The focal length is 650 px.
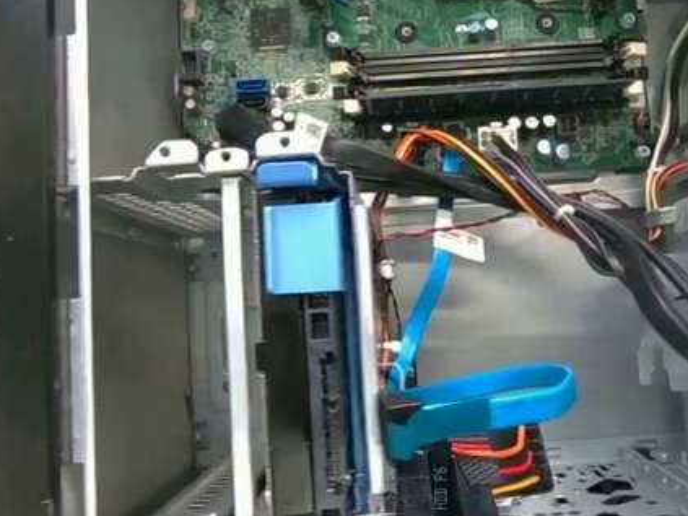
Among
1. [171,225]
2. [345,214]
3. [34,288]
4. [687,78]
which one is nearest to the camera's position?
[34,288]

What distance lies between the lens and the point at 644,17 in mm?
339

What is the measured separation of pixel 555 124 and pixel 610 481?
0.583 ft

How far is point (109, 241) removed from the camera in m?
0.268

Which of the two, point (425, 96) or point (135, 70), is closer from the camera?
point (135, 70)

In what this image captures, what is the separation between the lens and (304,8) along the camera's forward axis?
35.1 centimetres

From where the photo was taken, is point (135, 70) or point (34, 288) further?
point (135, 70)

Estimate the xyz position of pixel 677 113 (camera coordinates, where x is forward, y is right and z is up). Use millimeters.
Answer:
(321, 175, 76)

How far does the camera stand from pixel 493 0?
0.338 m

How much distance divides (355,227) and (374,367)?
0.144 ft

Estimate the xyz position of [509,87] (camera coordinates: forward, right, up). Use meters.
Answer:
(0.304, 0.080, 0.083)

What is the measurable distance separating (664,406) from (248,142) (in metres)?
0.252

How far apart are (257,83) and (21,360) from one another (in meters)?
0.206

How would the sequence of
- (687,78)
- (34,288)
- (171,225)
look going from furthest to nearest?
(687,78)
(171,225)
(34,288)

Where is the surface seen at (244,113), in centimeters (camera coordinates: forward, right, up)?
(29.2, -4.4, 6.5)

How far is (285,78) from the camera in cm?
34.7

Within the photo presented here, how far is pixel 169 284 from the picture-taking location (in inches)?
13.03

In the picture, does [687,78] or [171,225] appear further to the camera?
[687,78]

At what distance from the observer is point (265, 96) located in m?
0.343

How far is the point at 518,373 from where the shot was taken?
8.10 inches

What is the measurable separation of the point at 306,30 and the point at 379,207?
0.126m

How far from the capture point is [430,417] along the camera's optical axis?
190 mm

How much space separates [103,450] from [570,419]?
229 mm
